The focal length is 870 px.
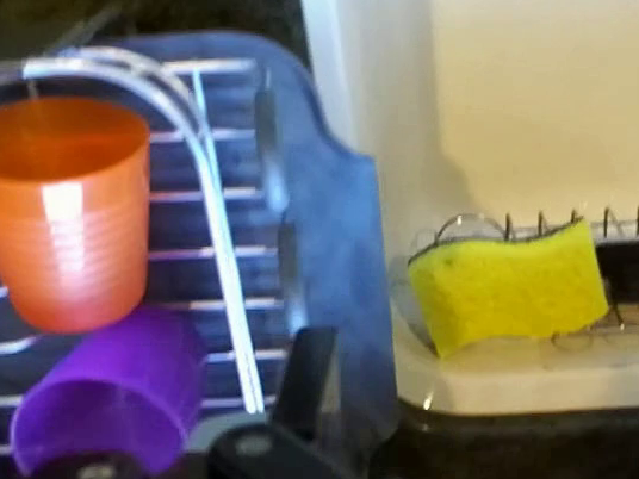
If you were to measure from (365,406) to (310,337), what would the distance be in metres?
0.356

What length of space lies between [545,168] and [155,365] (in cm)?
36.0

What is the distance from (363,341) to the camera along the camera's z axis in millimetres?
478

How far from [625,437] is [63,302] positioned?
340 mm

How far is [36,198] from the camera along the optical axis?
35.4 cm

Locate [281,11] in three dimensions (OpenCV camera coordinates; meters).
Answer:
(-0.021, -0.135, 0.527)

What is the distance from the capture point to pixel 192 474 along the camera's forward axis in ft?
0.386

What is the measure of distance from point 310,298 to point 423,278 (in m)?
0.118

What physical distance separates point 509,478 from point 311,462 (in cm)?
46.5

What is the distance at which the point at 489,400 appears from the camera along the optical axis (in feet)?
1.793

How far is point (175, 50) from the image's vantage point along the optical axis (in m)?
0.386

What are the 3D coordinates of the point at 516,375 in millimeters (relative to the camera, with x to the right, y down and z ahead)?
(128, 89, 555)

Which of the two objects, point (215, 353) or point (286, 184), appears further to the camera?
point (215, 353)

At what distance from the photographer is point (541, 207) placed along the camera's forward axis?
0.647 metres

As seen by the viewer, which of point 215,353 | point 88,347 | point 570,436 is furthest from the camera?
point 570,436

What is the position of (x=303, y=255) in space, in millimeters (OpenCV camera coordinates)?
(-7, 8, 429)

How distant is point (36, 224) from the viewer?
1.186 ft

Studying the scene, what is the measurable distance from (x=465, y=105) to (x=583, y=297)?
166 millimetres

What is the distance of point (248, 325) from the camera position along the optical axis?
0.440 m

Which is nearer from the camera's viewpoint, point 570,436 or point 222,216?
point 222,216

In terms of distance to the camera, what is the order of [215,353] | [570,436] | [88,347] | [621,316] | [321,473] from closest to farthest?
[321,473], [88,347], [215,353], [570,436], [621,316]

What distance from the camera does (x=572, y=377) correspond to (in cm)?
55.0

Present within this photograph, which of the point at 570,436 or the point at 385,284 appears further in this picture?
the point at 570,436
